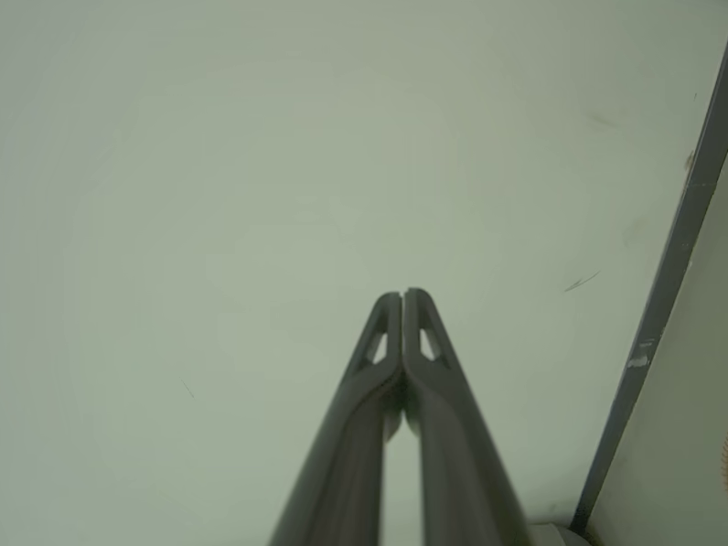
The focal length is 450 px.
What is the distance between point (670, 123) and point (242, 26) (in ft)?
1.61

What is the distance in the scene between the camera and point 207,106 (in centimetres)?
46.0

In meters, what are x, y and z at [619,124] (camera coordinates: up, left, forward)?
(0.174, -0.301, 0.517)

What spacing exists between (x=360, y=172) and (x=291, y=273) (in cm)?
14.3

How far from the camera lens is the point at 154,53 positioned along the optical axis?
433mm

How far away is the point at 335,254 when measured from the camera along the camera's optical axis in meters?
0.53

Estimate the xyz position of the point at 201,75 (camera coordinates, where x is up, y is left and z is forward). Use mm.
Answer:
(192, 156, 448)

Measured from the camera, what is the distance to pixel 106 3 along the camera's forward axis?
1.332ft

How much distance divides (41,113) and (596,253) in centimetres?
64.6

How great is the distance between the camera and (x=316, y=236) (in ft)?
1.71

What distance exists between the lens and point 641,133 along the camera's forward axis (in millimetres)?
522

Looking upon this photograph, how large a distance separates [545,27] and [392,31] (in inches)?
6.38

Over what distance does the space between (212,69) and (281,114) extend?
0.08 metres

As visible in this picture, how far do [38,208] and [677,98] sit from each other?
2.352ft

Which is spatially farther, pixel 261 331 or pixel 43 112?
pixel 261 331

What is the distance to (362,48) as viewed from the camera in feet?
1.50

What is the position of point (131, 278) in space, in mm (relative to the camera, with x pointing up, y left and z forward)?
(-6, 260, 515)

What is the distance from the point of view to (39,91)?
1.418 ft

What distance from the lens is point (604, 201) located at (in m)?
0.55
